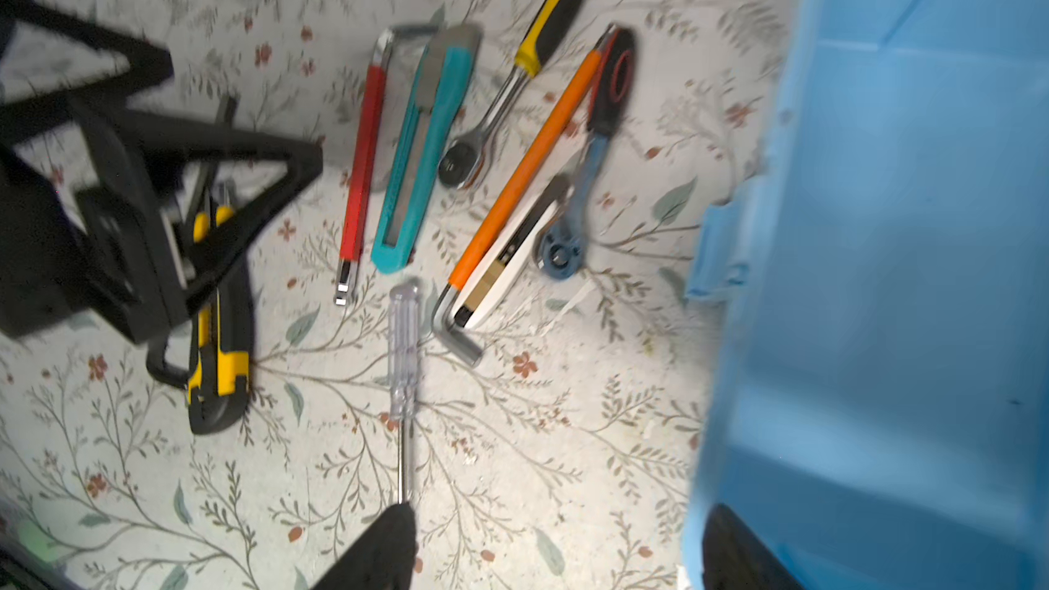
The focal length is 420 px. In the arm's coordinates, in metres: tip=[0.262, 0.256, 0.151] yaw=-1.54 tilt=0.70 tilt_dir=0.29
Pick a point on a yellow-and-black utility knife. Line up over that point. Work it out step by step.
Yellow-and-black utility knife: at (217, 367)
Where the gripper would land: (609, 442)
Offset right in the image ≈ -0.246 m
Offset up in the image ≈ 0.041 m
Image right, in the arm's axes = (cos(yaw), sin(yaw)) = (cos(-1.54), sin(-1.54)) = (0.031, -1.000)
Image up, in the arm's axes = (-sin(yaw), cos(yaw)) = (1.000, 0.031)
Move = offset right × image right + offset up × image up = -0.246 × (0.031, -1.000) + 0.041 × (1.000, 0.031) = (0.033, 0.247) m
Goal = tip + move = (0.262, 0.256) + (0.033, 0.247) = (0.295, 0.503) m
Length of the move = √(0.033² + 0.247²) = 0.249 m
Already lined up (within 0.02 m)? 0.249 ≥ 0.02, so no
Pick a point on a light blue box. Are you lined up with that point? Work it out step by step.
Light blue box: at (918, 249)
Where the gripper would land: (609, 442)
Offset right in the image ≈ 0.158 m
Offset up in the image ≈ 0.089 m
Image right, in the arm's axes = (cos(yaw), sin(yaw)) = (cos(-1.54), sin(-1.54)) = (0.031, -1.000)
Image up, in the arm's axes = (-sin(yaw), cos(yaw)) = (1.000, 0.031)
Move = offset right × image right + offset up × image up = 0.158 × (0.031, -1.000) + 0.089 × (1.000, 0.031) = (0.094, -0.155) m
Goal = tip + move = (0.262, 0.256) + (0.094, -0.155) = (0.356, 0.101) m
Length of the move = √(0.094² + (-0.155)²) = 0.181 m
Lined up (within 0.02 m)? 0.181 ≥ 0.02, so no
